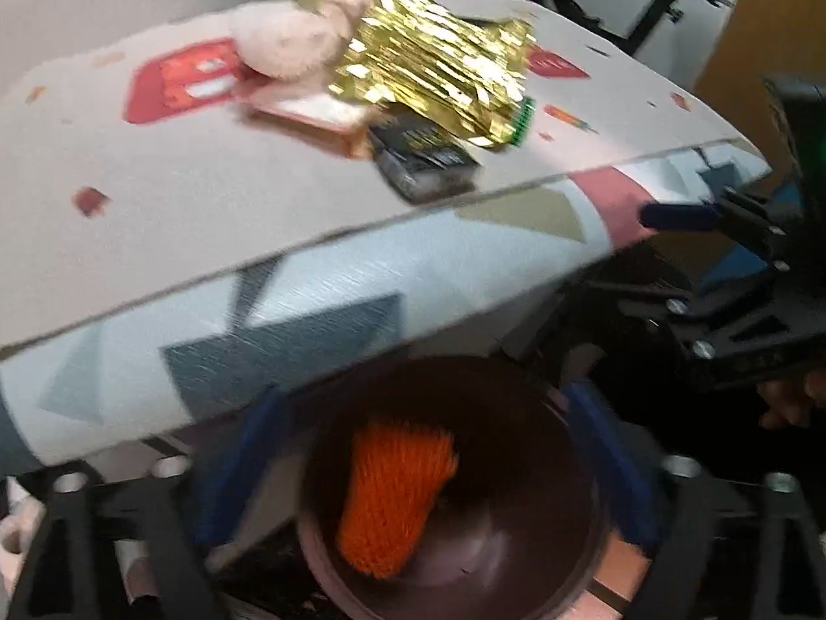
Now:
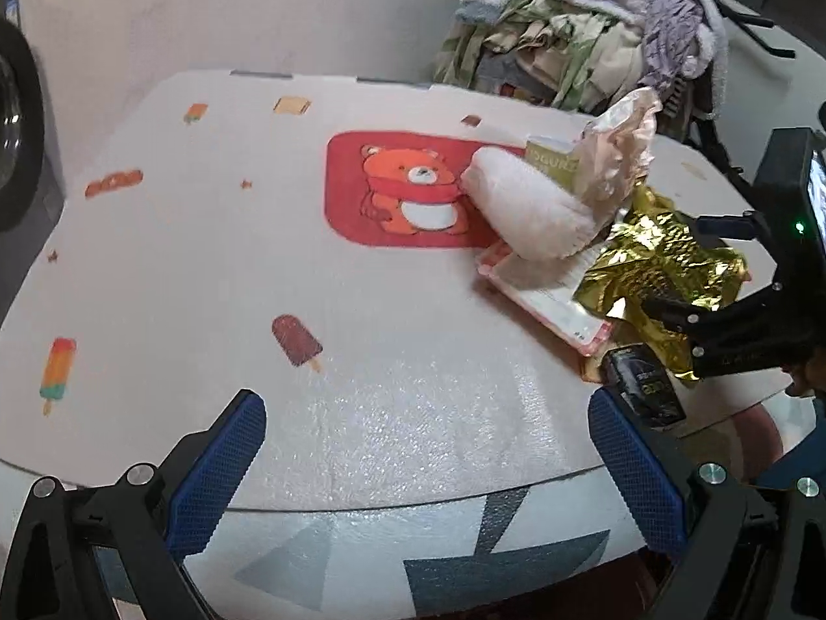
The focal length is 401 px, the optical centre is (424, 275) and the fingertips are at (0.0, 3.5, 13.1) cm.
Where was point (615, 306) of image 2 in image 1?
[374, 89]
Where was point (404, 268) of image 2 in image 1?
[182, 126]
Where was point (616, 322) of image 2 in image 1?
[382, 104]
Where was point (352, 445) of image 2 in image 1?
[123, 261]
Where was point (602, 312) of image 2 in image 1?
[362, 98]
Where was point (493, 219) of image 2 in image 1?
[247, 60]
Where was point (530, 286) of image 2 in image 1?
[291, 100]
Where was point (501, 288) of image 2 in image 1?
[261, 108]
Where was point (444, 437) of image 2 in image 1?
[204, 234]
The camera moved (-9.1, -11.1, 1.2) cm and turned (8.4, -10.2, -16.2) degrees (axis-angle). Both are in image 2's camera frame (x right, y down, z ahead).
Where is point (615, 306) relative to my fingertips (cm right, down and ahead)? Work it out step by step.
Match in image 1: (374, 89)
Lens distortion: too large to triangulate
Depth ≈ 26.5 cm
Right of the camera ≈ 13.8 cm
Down from the camera ≈ 2.2 cm
From the fingertips = (right, down, depth) - fingertips = (13.8, 2.2, 26.5) - (0.0, 3.5, 13.1) = (13.8, -1.3, 13.4) cm
Would the fingertips close on that exact spot? no
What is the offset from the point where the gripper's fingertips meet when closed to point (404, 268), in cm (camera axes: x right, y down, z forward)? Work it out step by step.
Match in image 1: (182, 126)
Lens distortion: too large to triangulate
Depth ≈ 28.2 cm
Right of the camera = (x - centre x) × depth / focal length = (404 - 424) × 28.2 / 401 = -1.4 cm
Down from the camera = (y - centre y) × depth / focal length = (268 - 275) × 28.2 / 401 = -0.5 cm
From the fingertips = (right, down, depth) - fingertips = (-1.4, -0.5, 28.2) - (0.0, 3.5, 13.1) = (-1.4, -4.0, 15.1) cm
Would the fingertips close on that exact spot? no
